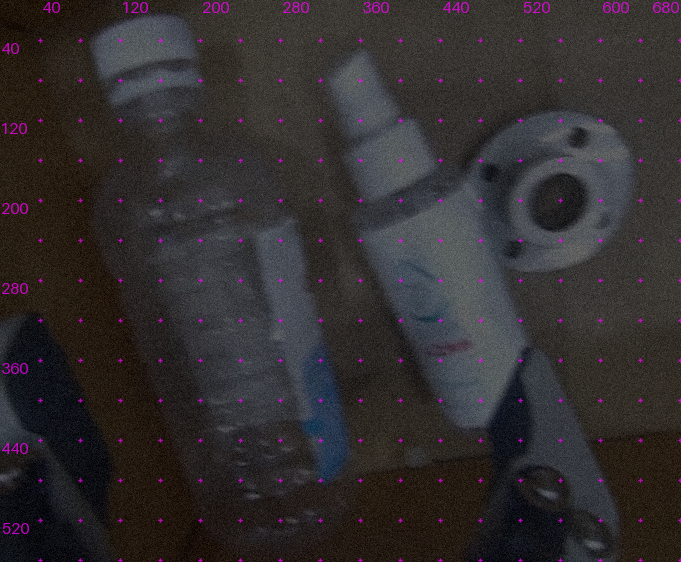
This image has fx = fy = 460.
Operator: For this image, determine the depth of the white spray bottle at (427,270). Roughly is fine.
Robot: 155 mm
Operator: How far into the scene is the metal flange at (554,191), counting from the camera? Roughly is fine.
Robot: 172 mm
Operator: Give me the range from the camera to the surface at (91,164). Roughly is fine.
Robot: 187 mm
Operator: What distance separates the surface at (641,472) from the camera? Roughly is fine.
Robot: 187 mm
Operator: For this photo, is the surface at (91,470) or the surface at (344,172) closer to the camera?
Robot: The surface at (91,470)
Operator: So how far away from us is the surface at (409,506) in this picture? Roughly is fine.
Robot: 196 mm
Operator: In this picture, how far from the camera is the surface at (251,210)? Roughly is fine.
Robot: 140 mm
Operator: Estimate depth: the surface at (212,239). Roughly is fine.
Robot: 136 mm
